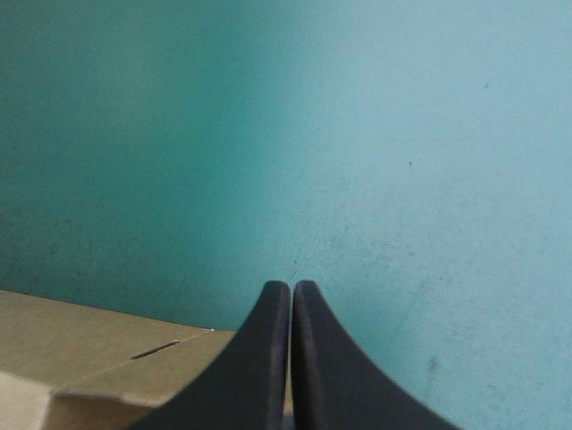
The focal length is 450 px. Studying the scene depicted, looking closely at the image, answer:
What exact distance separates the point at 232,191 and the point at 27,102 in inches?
8.72

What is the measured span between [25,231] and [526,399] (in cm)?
41.1

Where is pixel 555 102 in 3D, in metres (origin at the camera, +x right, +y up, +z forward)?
(0.207, 0.087, 0.347)

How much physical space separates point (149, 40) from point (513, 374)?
0.403 metres

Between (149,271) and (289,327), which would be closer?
(289,327)

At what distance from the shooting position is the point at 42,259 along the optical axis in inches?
15.25

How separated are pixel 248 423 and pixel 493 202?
321 mm

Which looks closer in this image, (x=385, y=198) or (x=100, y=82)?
(x=385, y=198)

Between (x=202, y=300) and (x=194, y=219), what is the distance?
0.217ft

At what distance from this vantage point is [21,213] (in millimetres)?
399

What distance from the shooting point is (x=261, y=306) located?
4.03 inches

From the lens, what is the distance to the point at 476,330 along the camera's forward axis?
1.059ft

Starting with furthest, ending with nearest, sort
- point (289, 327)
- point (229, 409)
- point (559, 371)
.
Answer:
point (559, 371) → point (289, 327) → point (229, 409)

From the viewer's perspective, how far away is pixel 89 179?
1.297 feet

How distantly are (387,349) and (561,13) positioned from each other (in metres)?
0.301

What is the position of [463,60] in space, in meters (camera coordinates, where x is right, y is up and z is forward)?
(0.145, 0.126, 0.365)

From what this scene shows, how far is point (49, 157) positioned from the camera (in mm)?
406

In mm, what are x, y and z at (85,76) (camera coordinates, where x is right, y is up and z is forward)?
(-187, 129, 419)

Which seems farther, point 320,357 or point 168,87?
point 168,87

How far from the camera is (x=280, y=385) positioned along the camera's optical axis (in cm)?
7.7

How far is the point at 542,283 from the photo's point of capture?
323 mm

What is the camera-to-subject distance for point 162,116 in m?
0.397

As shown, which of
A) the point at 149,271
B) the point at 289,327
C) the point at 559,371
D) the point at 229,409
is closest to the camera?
the point at 229,409
